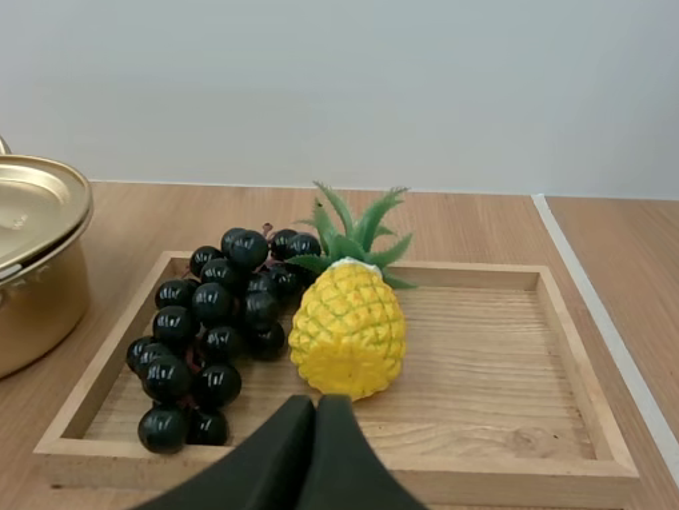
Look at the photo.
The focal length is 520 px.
> What's the camera depth reading for the spot at (83,223)?
A. 159 mm
B. 301 mm
C. 570 mm
B. 301 mm
> How far back from the lens is the spot at (636,227)?
A. 1846 mm
B. 1132 mm
C. 426 mm
D. 694 mm
C. 426 mm
> Is the spot at (260,118) or is the spot at (548,507) the farther one from the camera?
A. the spot at (260,118)
B. the spot at (548,507)
A. the spot at (260,118)
> Does the spot at (662,485) appear deeper in the image than the spot at (140,24)?
A. No
B. Yes
A. No
> Length of the straight line joining the spot at (548,507) and the spot at (83,223)?
A. 1886 mm
B. 533 mm
C. 283 mm
D. 1003 mm
C. 283 mm
> Where along the depth axis is the spot at (142,112), counting from the camera?
A. 464 mm
B. 190 mm
C. 297 mm
A. 464 mm
> Please determine how far apart the spot at (260,118) and the spot at (636,227) are.
A. 337 mm
B. 162 mm
A. 337 mm
> how far is the spot at (140,24) from the spot at (662,485) in real life
A. 465 mm
B. 277 mm
C. 99 mm
D. 165 mm
A. 465 mm
